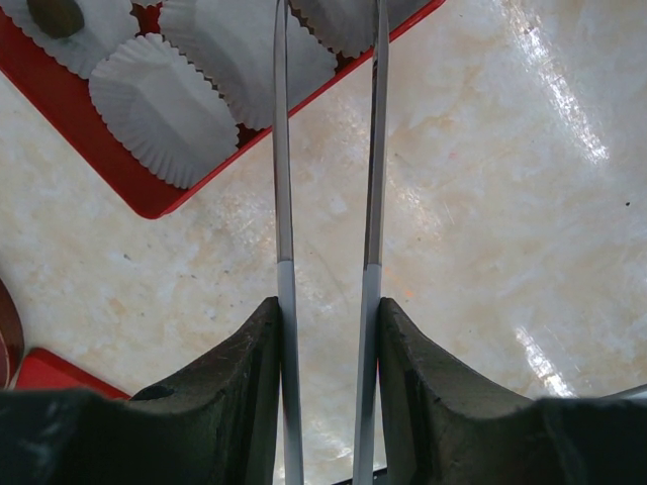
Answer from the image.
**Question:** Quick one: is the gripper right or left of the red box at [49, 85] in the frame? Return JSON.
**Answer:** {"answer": "right"}

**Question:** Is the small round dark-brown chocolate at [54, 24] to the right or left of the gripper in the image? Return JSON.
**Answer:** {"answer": "left"}

